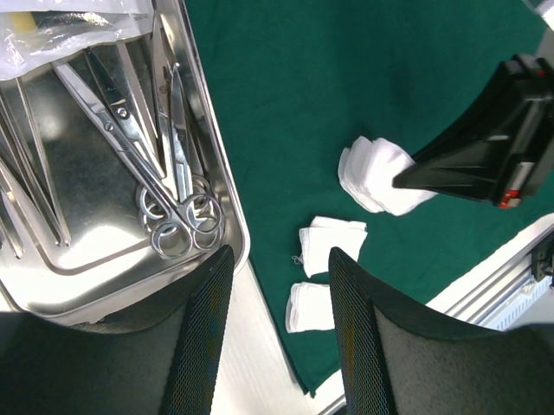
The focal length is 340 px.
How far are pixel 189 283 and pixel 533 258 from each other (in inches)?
25.86

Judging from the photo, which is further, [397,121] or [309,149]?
[397,121]

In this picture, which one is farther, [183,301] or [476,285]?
[476,285]

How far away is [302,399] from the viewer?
14.56 inches

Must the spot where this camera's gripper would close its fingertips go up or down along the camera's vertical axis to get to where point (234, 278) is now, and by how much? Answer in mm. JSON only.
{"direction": "down", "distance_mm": 39}

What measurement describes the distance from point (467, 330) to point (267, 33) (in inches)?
10.00

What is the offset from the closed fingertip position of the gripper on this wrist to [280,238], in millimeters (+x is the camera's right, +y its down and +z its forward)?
(-1, 5, 156)

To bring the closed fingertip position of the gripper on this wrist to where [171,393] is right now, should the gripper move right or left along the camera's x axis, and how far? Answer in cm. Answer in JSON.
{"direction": "left", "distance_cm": 2.2}

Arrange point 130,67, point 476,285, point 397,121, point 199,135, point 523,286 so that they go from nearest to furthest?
point 130,67 < point 199,135 < point 397,121 < point 476,285 < point 523,286

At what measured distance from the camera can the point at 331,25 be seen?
11.14 inches

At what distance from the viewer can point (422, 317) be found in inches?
2.99

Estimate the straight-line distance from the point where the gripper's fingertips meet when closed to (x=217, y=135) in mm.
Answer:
105

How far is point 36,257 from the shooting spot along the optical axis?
21.6 centimetres

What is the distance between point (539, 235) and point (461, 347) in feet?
2.195

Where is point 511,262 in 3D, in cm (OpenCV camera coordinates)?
(36.9, 8.5, 54.0)

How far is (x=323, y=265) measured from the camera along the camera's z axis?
32.3cm

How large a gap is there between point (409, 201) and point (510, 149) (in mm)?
90

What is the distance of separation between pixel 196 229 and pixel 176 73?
11.0 cm

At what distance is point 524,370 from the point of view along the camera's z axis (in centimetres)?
3.5

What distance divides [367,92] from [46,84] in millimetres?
253

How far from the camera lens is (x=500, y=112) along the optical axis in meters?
0.240

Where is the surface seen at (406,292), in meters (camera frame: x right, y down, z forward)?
(0.152, 0.102, 0.414)

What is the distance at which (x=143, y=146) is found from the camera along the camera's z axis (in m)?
0.231

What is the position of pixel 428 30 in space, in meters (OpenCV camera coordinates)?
(0.147, -0.181, 0.338)

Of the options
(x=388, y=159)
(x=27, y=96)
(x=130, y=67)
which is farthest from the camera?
(x=388, y=159)

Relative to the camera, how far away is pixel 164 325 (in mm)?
67
